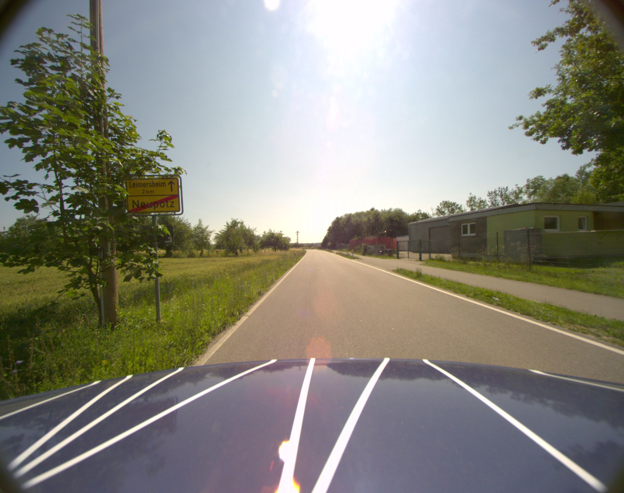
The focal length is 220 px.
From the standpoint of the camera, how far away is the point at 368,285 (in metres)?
8.89

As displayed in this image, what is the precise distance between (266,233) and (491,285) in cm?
4213

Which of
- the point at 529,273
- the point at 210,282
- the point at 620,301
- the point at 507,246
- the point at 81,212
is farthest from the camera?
the point at 507,246

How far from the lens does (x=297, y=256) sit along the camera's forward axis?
2728 centimetres

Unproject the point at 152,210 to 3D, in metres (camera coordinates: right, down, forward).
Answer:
(-2.71, -0.65, 3.69)

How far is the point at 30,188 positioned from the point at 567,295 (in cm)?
1183

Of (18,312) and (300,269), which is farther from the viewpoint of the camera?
(300,269)

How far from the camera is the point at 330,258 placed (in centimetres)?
2828

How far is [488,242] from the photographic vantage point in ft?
56.8

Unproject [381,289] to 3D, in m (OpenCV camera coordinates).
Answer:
(2.51, 1.51, 8.12)

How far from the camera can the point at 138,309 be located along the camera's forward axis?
19.3 ft

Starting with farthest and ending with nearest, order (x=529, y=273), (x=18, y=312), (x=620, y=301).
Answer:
(x=529, y=273) → (x=620, y=301) → (x=18, y=312)

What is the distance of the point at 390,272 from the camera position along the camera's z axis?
13168mm

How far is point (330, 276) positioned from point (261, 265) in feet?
22.2

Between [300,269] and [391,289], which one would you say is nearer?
[391,289]

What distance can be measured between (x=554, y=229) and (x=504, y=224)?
10.1 feet

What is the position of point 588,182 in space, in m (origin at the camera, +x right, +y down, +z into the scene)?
(11.58, -2.79, 9.21)

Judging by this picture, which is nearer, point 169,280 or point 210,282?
point 169,280

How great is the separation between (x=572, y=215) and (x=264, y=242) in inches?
1585

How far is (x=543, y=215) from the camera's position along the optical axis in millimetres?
14415

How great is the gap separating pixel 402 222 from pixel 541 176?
1403 inches

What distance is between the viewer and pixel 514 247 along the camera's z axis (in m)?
14.3

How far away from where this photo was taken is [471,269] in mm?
12443
